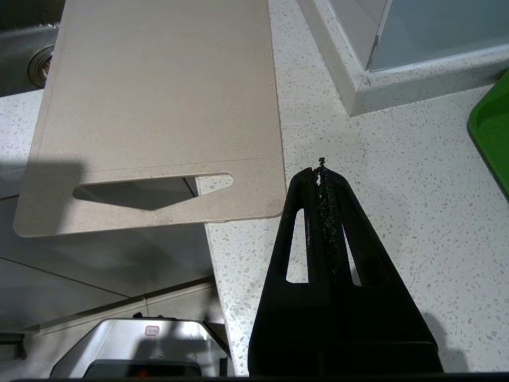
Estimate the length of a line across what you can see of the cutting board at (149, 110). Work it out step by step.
Physical size ≈ 24.1 cm
Edges: (37, 120), (277, 99)
Size in pixels = √((277 - 37)² + (120 - 99)²) = 241 px
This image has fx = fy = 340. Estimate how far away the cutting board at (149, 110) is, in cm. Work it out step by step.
Distance = focal length · physical size / size in pixels = 340 · 24.1 / 241 = 34.0 cm
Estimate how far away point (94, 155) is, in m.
0.327
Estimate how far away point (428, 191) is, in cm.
33.1
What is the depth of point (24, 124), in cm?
33.8
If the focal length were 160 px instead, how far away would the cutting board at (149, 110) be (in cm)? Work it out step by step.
Distance = focal length · physical size / size in pixels = 160 · 24.1 / 241 = 16.0 cm
